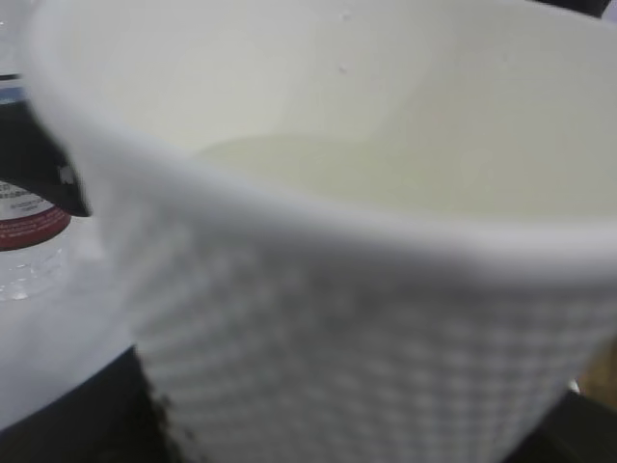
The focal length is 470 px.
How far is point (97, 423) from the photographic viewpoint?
0.229ft

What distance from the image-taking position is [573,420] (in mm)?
70

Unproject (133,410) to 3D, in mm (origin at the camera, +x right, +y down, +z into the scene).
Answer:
(-28, 30, 75)

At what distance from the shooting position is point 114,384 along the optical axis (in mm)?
82

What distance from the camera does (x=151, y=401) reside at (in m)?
0.081

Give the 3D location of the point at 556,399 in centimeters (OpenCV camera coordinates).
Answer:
(3.9, 2.9, 7.7)

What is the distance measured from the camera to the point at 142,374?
8.5 cm

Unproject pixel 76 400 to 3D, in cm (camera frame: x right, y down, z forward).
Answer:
(-3.8, 3.0, 7.7)

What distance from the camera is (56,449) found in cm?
6.3

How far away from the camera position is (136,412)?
76 mm

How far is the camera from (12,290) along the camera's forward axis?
0.861 ft

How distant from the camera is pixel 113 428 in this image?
0.069 metres
